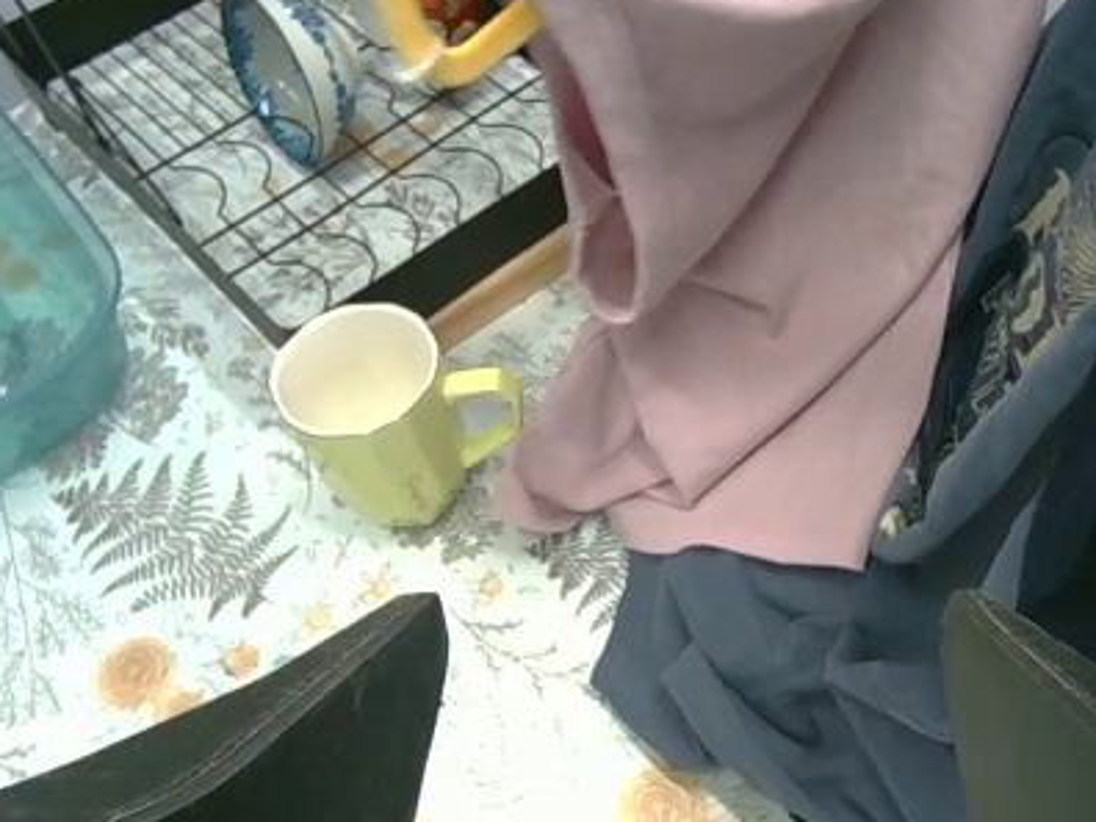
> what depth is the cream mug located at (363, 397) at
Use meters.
0.556 meters.
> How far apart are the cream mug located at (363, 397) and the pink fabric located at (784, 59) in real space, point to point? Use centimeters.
28.7 centimeters.
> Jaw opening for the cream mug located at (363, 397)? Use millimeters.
112 millimeters.
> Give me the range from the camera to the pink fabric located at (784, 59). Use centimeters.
38.2 centimeters.
